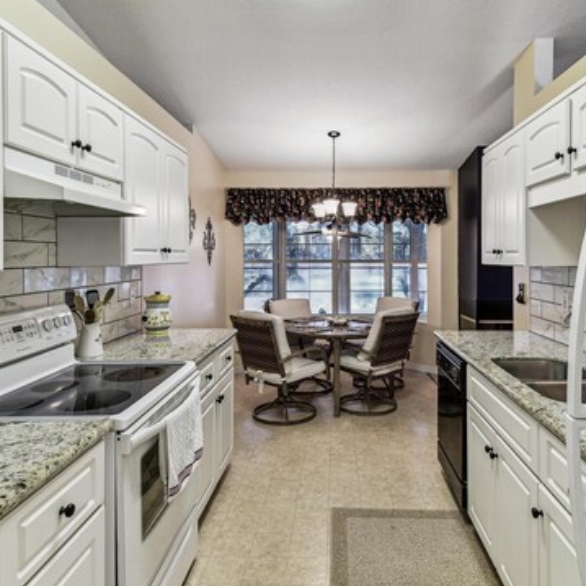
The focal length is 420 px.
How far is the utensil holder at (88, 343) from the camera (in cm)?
196.9
